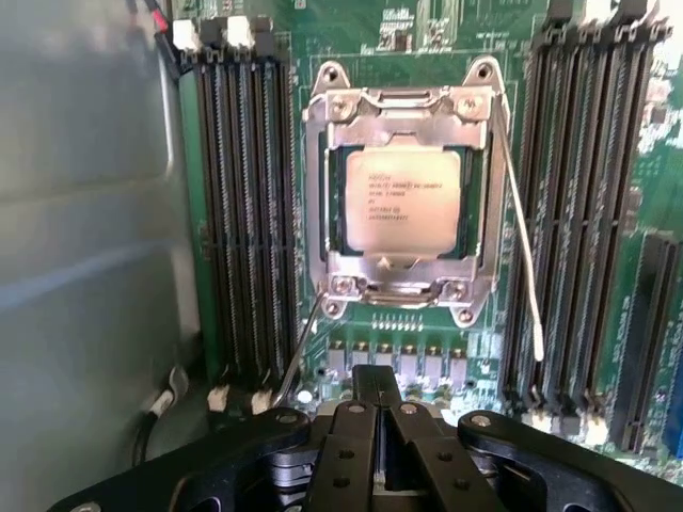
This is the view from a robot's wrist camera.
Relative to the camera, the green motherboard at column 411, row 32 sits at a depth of 15 cm.
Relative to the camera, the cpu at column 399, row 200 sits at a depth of 16 cm.
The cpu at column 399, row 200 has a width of 4 cm.
